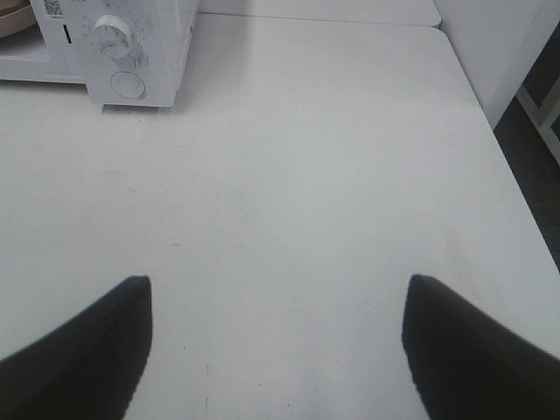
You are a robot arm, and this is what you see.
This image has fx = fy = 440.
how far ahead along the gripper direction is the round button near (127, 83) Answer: 39.5 centimeters
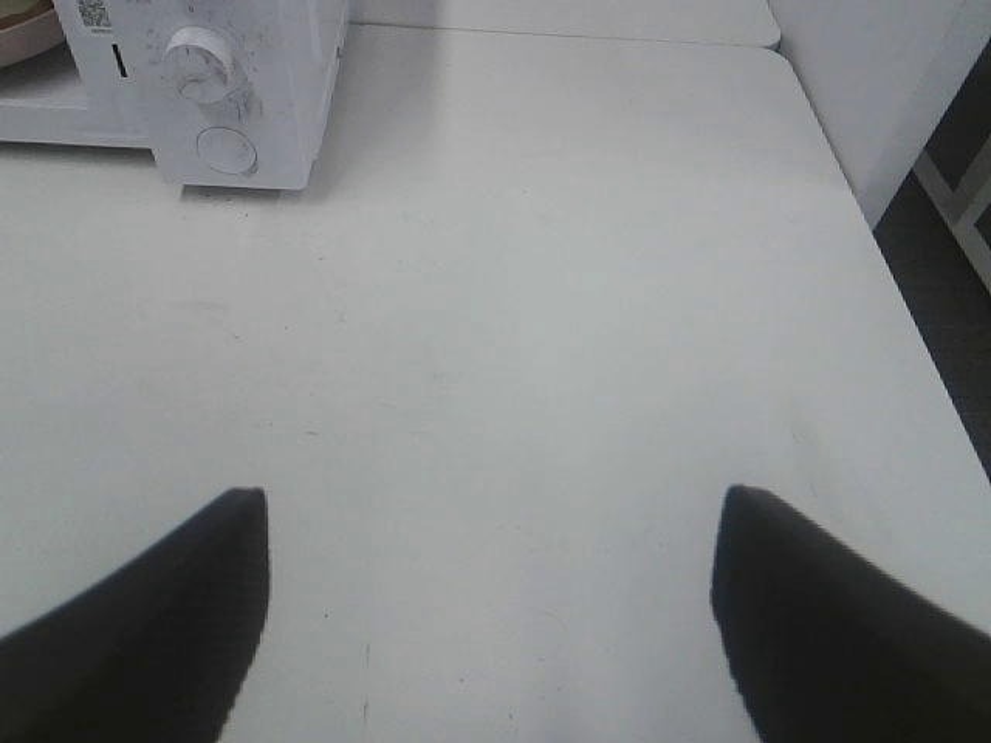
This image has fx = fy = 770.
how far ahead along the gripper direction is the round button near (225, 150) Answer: 39.5 centimeters
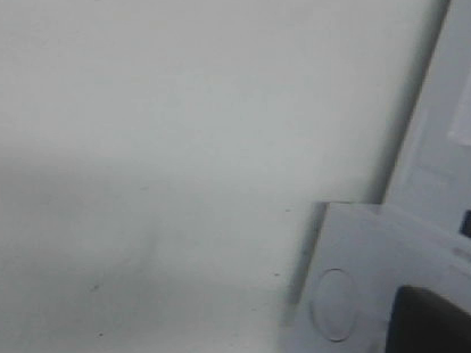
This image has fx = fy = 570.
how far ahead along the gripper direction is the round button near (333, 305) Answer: 14.5 centimeters
